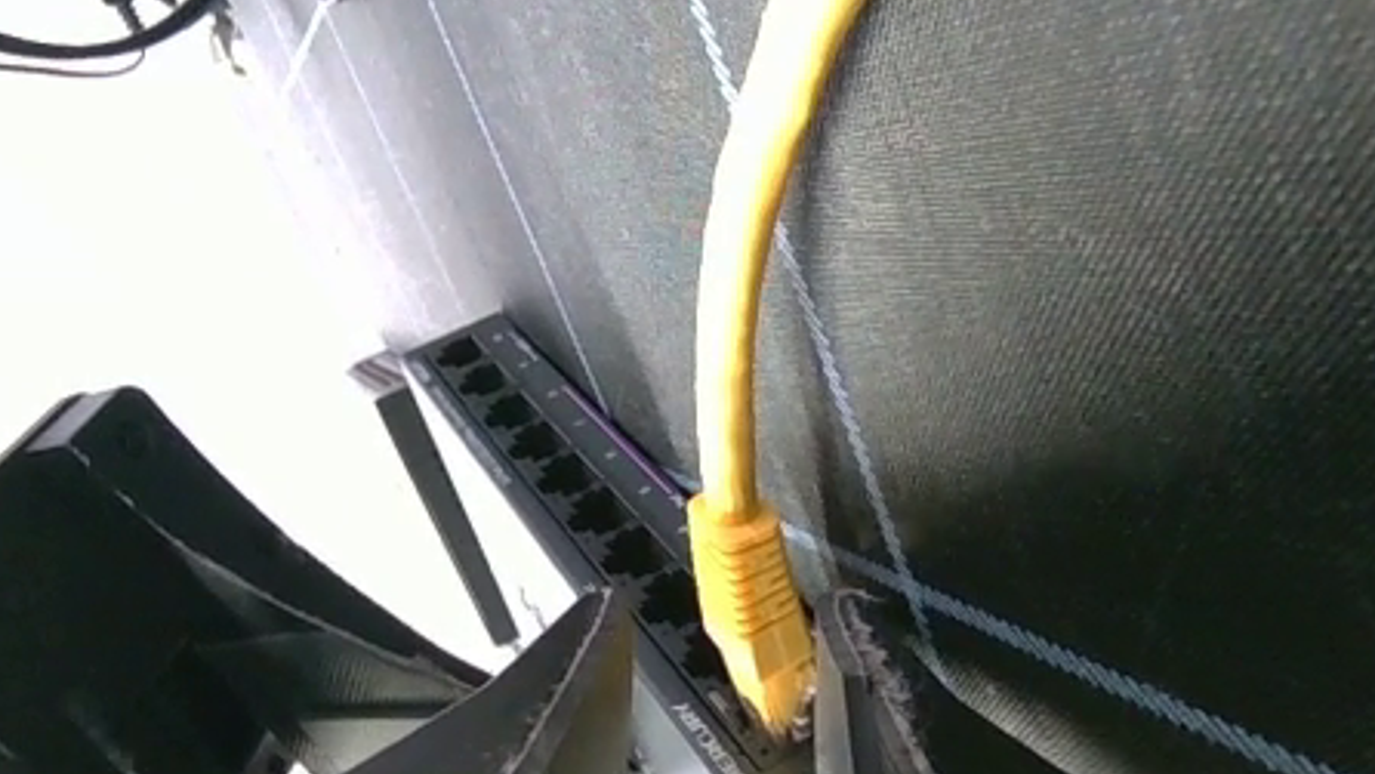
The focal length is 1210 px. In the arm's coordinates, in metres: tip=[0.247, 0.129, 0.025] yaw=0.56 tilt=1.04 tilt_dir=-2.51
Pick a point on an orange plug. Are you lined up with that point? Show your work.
Orange plug: at (753, 609)
Going straight down, the gripper lands at: (732, 612)
Gap right in the image: about 0.002 m
Gap up in the image: about 0.002 m
Image right, in the arm's axes = (cos(yaw), sin(yaw)) = (cos(0.56), sin(0.56)) = (0.847, 0.531)
Image up, in the arm's axes = (-sin(yaw), cos(yaw)) = (-0.531, 0.847)
Move = gap right * image right + gap up * image up = 0.002 * (0.847, 0.531) + 0.002 * (-0.531, 0.847) = (0.001, 0.003) m
Target = tip + move = (0.247, 0.129) + (0.001, 0.003) = (0.248, 0.132) m
Distance to move = sqrt(0.001^2 + 0.003^2) = 0.003 m
Lined up (within 0.02 m)? 0.003 < 0.02, so yes
